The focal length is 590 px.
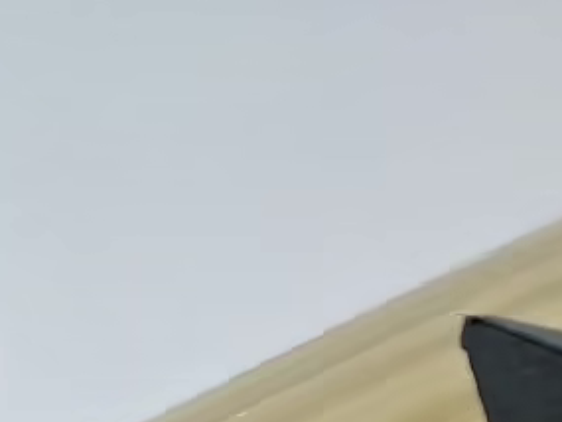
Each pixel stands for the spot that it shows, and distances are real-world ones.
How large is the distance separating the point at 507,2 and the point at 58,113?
421 mm

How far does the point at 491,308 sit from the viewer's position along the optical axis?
0.526 meters

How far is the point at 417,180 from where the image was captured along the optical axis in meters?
0.594

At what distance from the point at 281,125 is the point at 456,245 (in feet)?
0.696

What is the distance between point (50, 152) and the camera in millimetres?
523

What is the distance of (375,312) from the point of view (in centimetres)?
61.6

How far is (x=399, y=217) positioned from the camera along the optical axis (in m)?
0.597

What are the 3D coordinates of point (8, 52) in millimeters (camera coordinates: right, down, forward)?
(-238, -139, 509)

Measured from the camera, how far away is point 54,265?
20.98 inches

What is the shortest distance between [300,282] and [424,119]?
0.632 feet

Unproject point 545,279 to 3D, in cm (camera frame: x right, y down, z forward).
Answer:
(22.1, 5.9, 53.4)

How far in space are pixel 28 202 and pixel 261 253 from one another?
0.731 feet

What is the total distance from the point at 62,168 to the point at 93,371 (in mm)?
201

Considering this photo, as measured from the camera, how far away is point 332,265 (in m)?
0.592

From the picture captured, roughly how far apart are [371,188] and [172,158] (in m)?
0.191

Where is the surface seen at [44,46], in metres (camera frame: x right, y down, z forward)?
(-0.208, -0.144, 0.515)

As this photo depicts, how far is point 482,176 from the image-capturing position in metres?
0.605

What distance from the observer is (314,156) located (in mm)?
574
